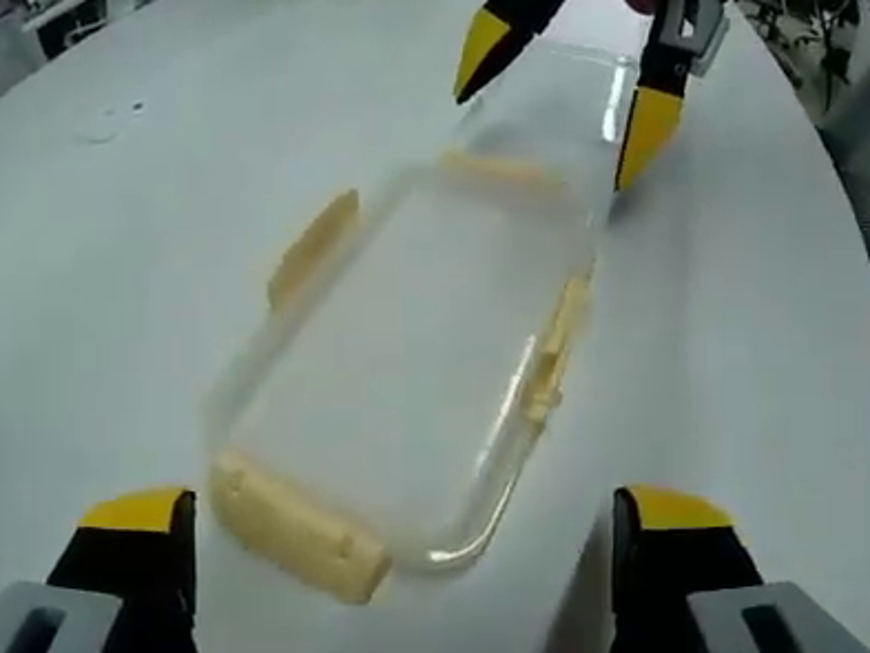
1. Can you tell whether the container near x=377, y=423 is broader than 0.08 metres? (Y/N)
Y
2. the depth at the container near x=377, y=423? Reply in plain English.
About 0.158 metres.
